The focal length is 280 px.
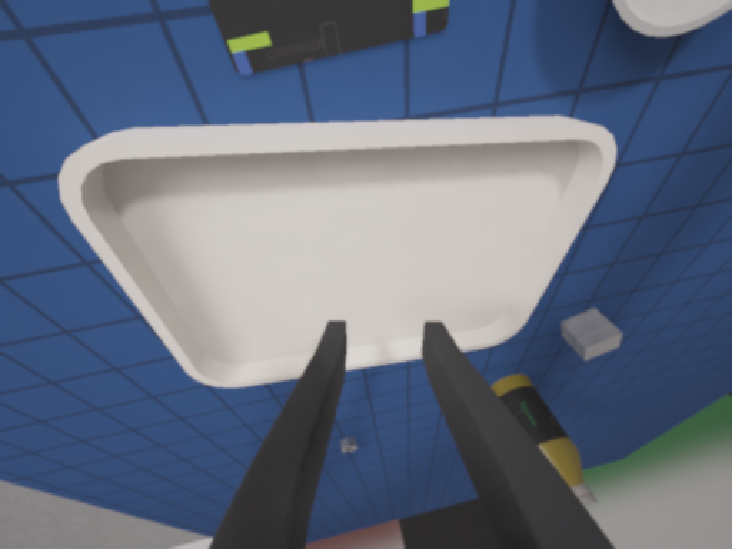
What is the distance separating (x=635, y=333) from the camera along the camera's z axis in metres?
0.317

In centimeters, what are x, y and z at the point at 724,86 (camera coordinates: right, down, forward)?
(19.2, -10.1, 14.8)

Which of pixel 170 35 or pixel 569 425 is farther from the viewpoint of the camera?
pixel 569 425

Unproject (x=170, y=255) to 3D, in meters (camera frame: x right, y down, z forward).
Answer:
(-0.105, -0.010, 0.148)

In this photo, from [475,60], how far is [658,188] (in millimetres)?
165

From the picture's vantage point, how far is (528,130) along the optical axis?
0.124m

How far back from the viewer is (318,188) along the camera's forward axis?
139 millimetres

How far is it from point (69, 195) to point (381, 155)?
0.422 feet

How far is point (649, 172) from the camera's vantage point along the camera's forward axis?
17.5cm

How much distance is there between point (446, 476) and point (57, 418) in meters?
0.641

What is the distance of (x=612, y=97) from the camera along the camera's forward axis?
0.141 metres

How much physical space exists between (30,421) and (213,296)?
0.678 ft

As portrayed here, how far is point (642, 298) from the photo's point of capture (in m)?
0.270

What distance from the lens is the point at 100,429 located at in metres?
0.244

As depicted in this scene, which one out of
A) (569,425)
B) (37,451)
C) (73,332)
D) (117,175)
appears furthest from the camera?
(569,425)

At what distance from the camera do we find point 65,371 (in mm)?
192

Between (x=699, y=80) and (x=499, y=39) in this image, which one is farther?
(x=699, y=80)

